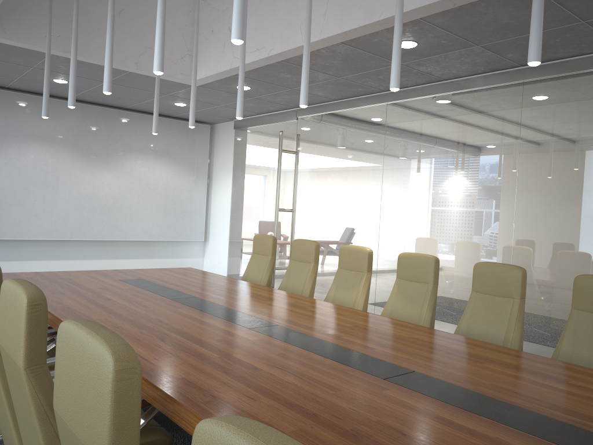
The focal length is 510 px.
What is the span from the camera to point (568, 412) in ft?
7.60

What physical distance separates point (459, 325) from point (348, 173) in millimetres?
4027

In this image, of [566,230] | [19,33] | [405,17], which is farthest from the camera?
[19,33]

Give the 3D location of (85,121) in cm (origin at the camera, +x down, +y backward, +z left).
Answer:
(-183, -933, 383)

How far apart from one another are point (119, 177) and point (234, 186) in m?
2.21

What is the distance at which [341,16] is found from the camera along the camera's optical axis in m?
5.01

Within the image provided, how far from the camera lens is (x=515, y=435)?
203 centimetres

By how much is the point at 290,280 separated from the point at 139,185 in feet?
17.1

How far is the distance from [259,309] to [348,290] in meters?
1.33

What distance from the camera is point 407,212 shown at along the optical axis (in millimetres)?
7012

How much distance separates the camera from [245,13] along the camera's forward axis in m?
5.15

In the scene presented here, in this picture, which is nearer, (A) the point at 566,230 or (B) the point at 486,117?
(A) the point at 566,230

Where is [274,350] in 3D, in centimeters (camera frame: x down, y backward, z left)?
(76, -306, 13)

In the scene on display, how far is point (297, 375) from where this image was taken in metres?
2.61

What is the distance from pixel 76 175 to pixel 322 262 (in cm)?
474

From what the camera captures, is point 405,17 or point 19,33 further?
point 19,33

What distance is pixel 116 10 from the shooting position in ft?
21.7

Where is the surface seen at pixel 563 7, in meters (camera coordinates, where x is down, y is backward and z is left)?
(-1.74, -4.16, -2.16)

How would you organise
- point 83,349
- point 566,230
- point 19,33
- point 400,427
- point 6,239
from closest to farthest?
point 83,349
point 400,427
point 566,230
point 19,33
point 6,239

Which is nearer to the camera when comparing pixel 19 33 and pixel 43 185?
pixel 19 33

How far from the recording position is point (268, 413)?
2108 millimetres

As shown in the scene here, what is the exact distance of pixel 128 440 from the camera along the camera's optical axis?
1.14 meters

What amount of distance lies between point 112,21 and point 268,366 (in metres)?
3.23
